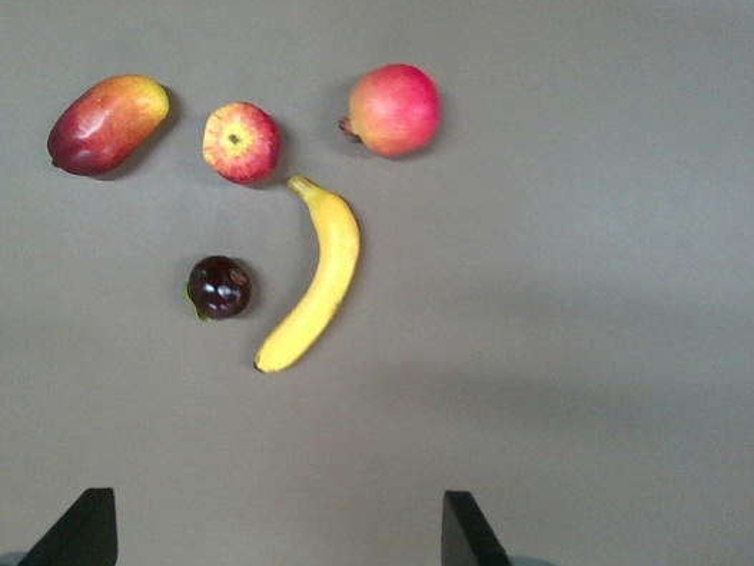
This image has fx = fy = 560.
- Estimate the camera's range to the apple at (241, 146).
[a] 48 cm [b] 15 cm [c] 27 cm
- a
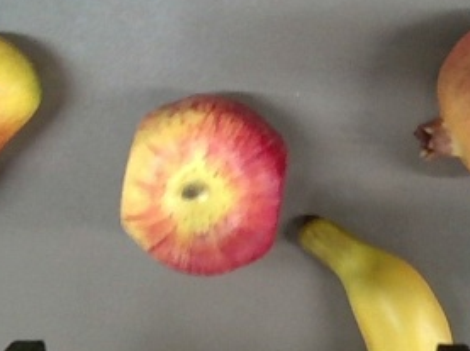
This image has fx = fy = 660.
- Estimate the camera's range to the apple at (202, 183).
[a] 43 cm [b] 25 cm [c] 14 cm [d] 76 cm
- b
